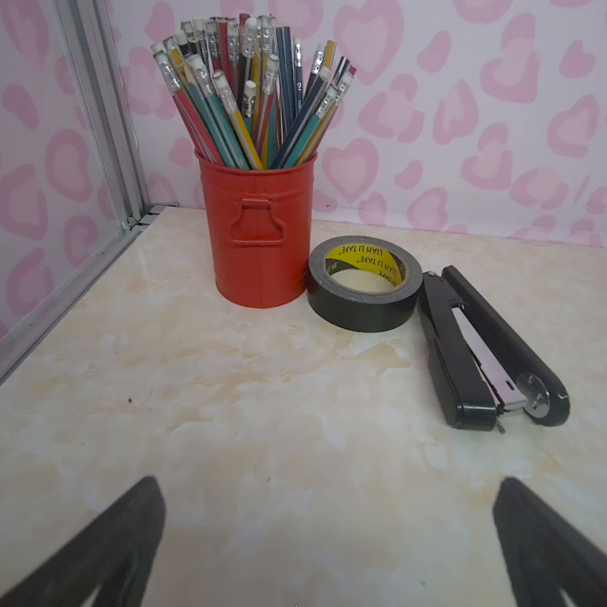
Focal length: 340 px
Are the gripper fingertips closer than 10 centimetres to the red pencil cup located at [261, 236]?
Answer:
no
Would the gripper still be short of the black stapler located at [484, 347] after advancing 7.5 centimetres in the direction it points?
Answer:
yes
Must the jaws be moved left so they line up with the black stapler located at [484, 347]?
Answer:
no
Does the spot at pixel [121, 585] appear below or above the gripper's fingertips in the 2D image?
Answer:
below
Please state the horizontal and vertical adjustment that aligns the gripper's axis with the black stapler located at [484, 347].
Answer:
right by 11.8 centimetres / down by 5.7 centimetres
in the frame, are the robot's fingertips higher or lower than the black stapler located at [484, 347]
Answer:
lower
